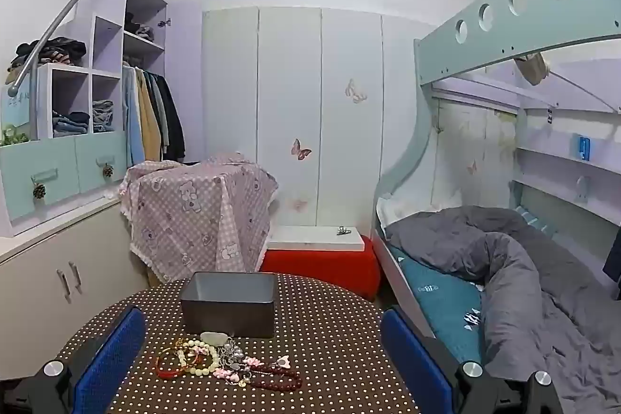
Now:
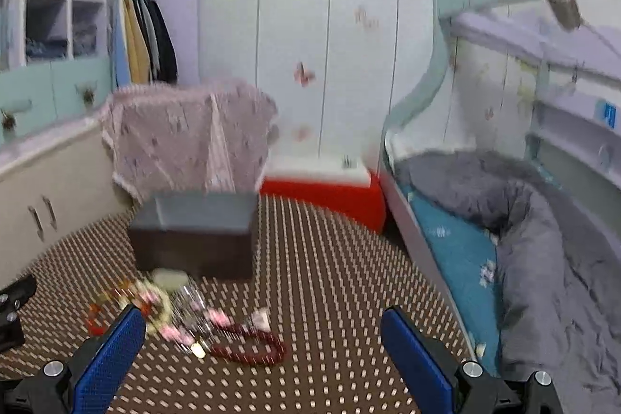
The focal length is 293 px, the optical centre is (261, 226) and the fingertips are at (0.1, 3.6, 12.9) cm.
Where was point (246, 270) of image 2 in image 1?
[270, 331]
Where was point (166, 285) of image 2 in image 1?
[212, 342]
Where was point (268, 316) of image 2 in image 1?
[289, 360]
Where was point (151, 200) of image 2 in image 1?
[191, 278]
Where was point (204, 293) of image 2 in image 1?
[241, 347]
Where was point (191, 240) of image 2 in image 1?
[230, 310]
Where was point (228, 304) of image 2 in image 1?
[259, 354]
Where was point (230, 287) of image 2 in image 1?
[259, 343]
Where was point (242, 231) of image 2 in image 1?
[267, 301]
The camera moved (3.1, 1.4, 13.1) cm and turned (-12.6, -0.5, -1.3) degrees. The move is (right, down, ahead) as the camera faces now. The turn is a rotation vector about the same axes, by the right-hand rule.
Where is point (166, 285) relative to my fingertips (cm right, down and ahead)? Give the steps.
In image 1: (212, 342)
Lens distortion: small
With the camera's turn undone = (212, 342) rotated by (12.6, 0.5, 1.3) degrees = (216, 271)
Shift in x = 216 - 166 = 50 px
Pixels from centre = 216 - 261 = -45 px
Depth = (focal length * move right - pixels from centre * move ahead) / shift = (293 * 3.1 - (-45) * 13.1) / 50 = (908.3 - (-589.5)) / 50 = 1497.8 / 50 = 30.0 cm
Right of the camera ≈ -10.2 cm
Down from the camera ≈ 6.4 cm
Offset = (right, down, depth) - fingertips = (-10.2, 6.4, 30.0) - (0.1, 3.6, 12.9) = (-10.3, 2.8, 17.1) cm
Between the fingers? no
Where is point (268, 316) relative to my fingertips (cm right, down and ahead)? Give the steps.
In image 1: (289, 360)
Lens distortion: too large to triangulate
Depth by eye ≈ 27.8 cm
Right of the camera ≈ 0.7 cm
Down from the camera ≈ 8.9 cm
Offset = (right, down, depth) - fingertips = (0.7, 8.9, 27.8) - (0.1, 3.6, 12.9) = (0.6, 5.3, 14.9) cm
Between the fingers? no
